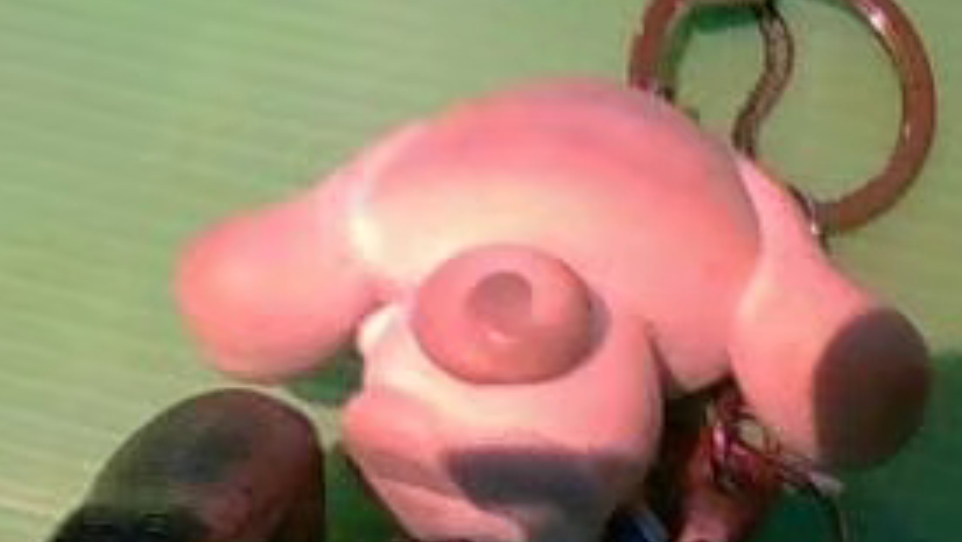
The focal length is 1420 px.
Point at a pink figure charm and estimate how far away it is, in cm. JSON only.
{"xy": [536, 312], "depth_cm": 9.2}
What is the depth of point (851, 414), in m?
0.095
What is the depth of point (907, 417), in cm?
9.7
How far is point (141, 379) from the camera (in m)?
0.122
